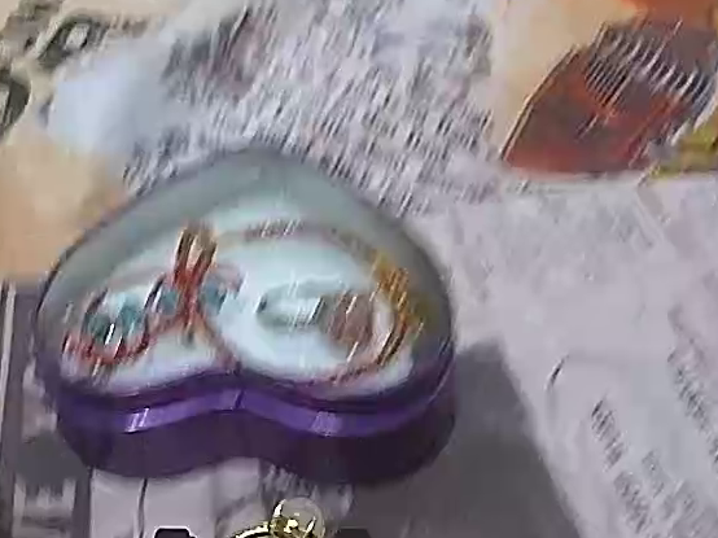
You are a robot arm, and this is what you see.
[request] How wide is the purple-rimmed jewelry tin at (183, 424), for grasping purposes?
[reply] 0.100 metres
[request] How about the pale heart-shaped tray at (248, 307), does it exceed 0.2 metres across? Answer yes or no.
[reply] no
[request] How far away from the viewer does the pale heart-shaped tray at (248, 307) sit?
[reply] 0.202 metres
